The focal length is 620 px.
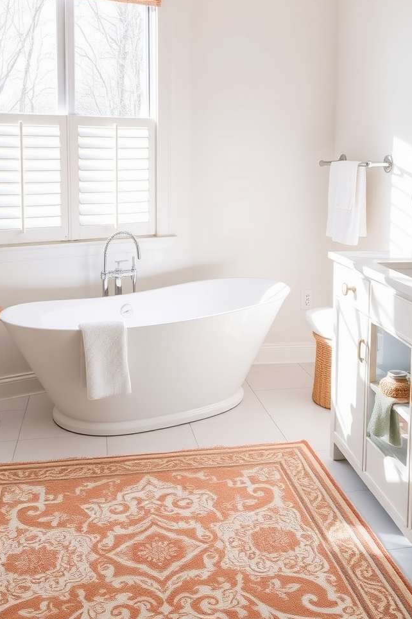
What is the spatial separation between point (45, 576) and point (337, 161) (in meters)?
2.85

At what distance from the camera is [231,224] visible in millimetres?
3908

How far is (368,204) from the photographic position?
3541 mm

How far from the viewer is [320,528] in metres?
2.31

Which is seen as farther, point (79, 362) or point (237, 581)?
point (79, 362)

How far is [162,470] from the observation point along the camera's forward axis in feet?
8.86

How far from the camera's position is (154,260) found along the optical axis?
3743 millimetres

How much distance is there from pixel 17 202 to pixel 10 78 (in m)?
0.67

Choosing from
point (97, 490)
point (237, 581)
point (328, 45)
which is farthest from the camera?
point (328, 45)

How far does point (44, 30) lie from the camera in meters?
3.25

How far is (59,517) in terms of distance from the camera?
2.35 m

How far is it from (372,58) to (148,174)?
1431mm

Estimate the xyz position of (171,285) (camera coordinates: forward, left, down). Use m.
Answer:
(3.82, 0.21, -0.15)

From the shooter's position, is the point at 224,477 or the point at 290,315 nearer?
the point at 224,477

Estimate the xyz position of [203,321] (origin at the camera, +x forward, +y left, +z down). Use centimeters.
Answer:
(296, 1, 5)

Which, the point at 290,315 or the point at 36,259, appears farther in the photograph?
the point at 290,315

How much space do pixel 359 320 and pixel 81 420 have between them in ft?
4.74

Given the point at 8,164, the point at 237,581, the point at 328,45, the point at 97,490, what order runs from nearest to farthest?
the point at 237,581, the point at 97,490, the point at 8,164, the point at 328,45

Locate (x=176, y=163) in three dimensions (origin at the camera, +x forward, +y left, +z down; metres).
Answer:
(3.69, 0.18, -0.89)

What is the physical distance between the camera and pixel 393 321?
2.15 meters

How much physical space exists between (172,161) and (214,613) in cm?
252

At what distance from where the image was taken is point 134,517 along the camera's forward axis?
7.72 feet

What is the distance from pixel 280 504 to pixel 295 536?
0.21 meters
